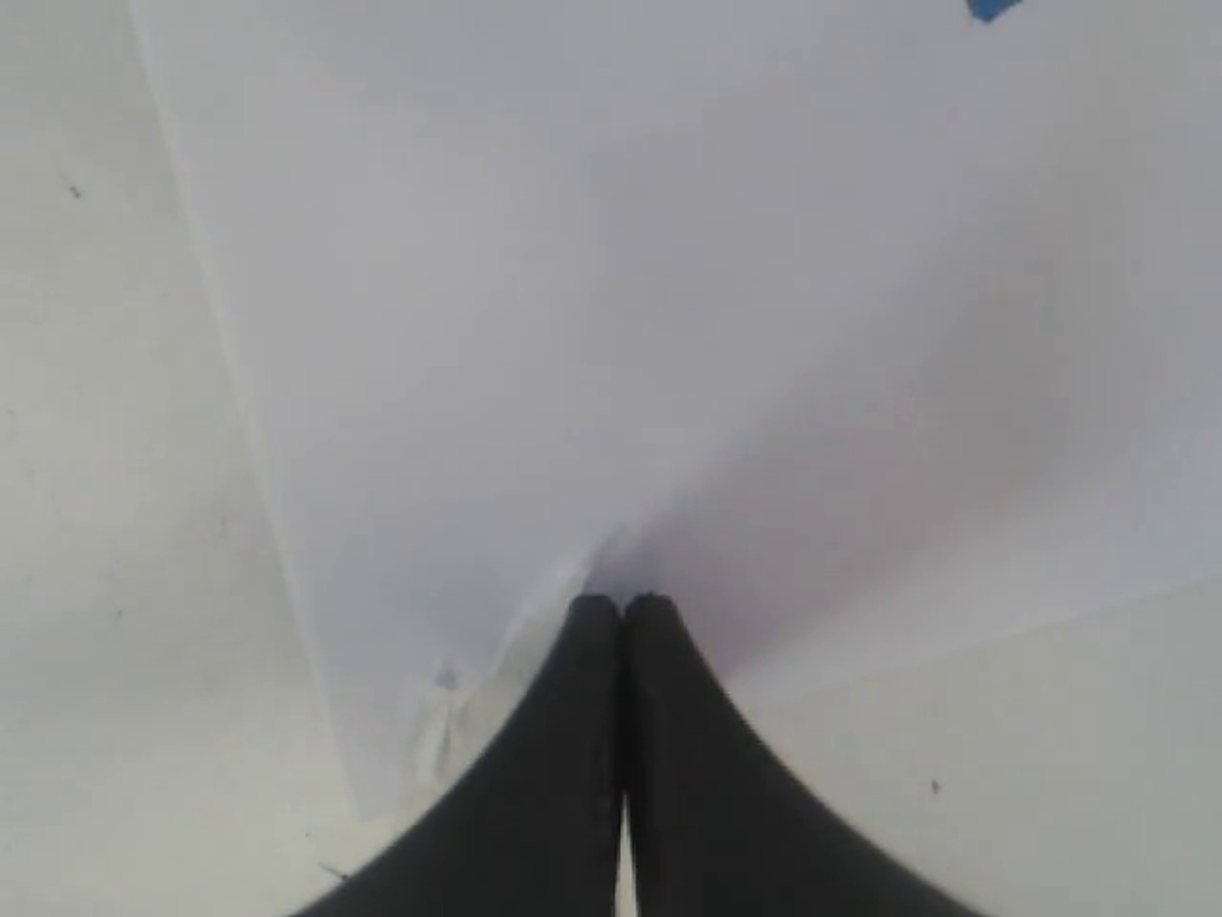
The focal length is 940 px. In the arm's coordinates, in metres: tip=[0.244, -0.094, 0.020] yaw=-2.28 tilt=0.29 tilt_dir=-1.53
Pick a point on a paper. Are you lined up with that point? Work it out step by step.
Paper: at (804, 314)
Spot straight below the gripper: (608, 646)
Error right in the picture ≈ 0.027 m
Error up in the picture ≈ 0.044 m
Picture right, in the arm's axes = (cos(yaw), sin(yaw)) = (cos(-2.28), sin(-2.28)) = (-0.651, -0.759)
Picture up, in the arm's axes = (-sin(yaw), cos(yaw)) = (0.759, -0.651)
Move = error right * picture right + error up * picture up = 0.027 * (-0.651, -0.759) + 0.044 * (0.759, -0.651) = (0.016, -0.049) m
Target = tip + move = (0.244, -0.094) + (0.016, -0.049) = (0.260, -0.143) m
Length of the move = sqrt(0.016^2 + (-0.049)^2) = 0.052 m
Lined up (within 0.02 m)? 0.052 >= 0.02, so no
